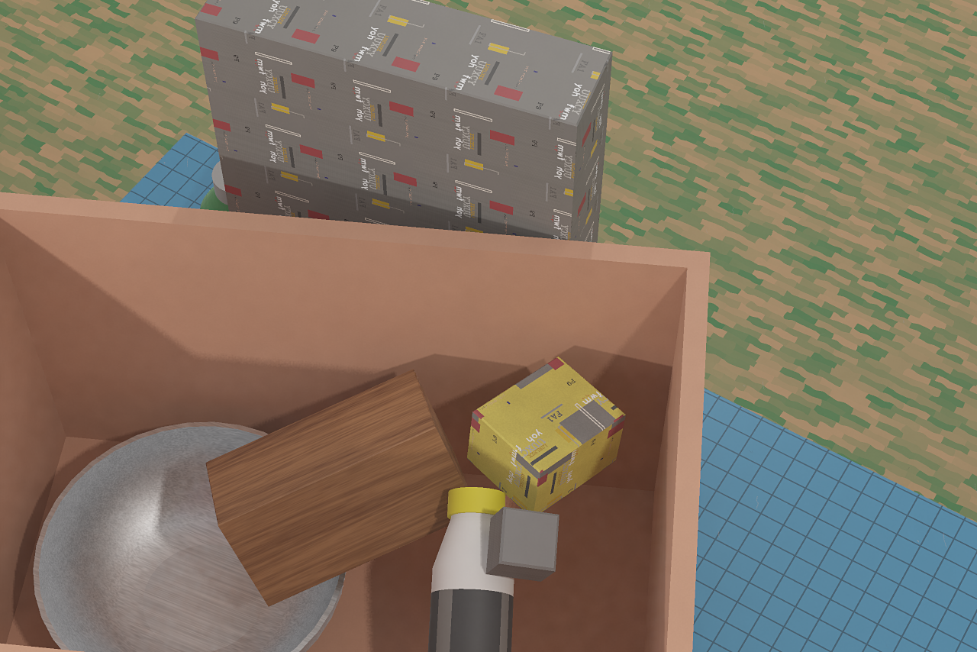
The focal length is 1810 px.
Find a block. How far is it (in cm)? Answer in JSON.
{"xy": [336, 488], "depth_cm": 93.5}
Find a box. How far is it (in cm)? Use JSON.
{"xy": [545, 436], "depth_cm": 91.9}
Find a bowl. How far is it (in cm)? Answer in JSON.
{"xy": [161, 557], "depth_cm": 104.7}
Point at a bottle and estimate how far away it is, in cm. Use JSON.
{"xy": [465, 582], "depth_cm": 91.2}
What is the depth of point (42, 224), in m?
0.932
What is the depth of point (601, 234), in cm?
198.2
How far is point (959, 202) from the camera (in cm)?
201.0
